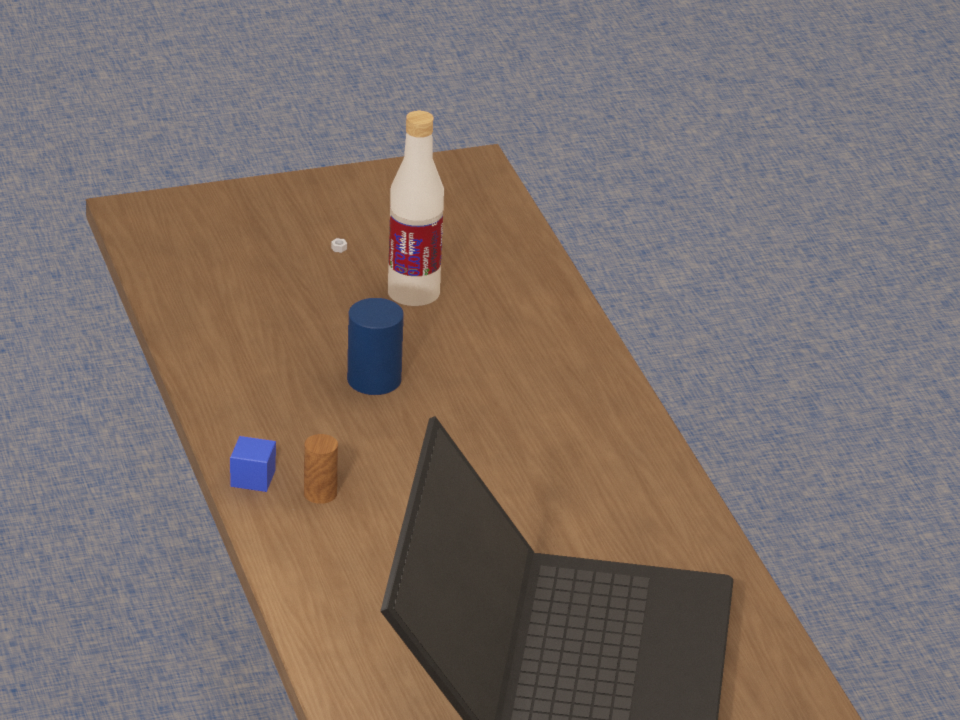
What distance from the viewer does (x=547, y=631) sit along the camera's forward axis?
10.639 feet

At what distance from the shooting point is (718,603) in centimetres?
329.0

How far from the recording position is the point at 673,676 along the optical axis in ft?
10.478

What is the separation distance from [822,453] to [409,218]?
126.1cm

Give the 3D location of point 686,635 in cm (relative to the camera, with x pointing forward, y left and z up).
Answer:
(324.6, -20.5, -27.3)

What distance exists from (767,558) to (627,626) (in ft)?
4.306

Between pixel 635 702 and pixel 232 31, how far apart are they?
9.089 ft

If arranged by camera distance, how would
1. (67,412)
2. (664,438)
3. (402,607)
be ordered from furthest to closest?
1. (67,412)
2. (664,438)
3. (402,607)

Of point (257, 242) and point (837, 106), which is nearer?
point (257, 242)

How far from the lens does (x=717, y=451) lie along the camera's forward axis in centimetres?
474.4

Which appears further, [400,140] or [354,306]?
[400,140]

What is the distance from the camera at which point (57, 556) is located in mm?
4480

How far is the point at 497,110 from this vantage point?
18.125 feet

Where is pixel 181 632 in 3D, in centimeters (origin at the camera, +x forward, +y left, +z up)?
(435.7, 39.7, -36.3)

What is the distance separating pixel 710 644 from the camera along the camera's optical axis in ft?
10.618

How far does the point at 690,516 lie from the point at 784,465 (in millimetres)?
1313

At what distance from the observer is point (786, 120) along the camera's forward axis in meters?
5.536
